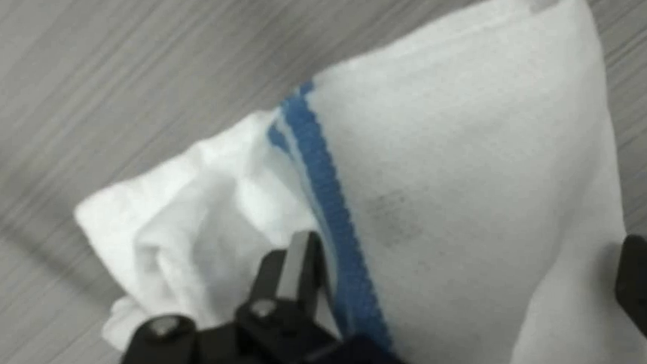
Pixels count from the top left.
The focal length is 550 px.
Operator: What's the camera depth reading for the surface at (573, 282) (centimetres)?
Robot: 15.4
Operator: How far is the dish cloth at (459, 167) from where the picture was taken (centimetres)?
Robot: 12.6
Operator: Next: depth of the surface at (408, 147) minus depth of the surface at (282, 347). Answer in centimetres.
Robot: 2.1
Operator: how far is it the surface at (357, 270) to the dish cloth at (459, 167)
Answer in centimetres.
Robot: 3.4
